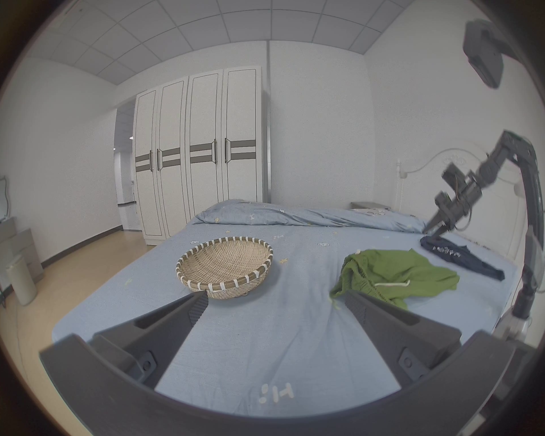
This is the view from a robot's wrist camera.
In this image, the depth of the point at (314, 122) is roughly 1.7 m.
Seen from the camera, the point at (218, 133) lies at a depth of 1.3 m.
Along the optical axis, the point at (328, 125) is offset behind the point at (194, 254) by 1.3 m.
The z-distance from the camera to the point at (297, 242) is 0.7 m.
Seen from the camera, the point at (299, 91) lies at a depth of 1.6 m.
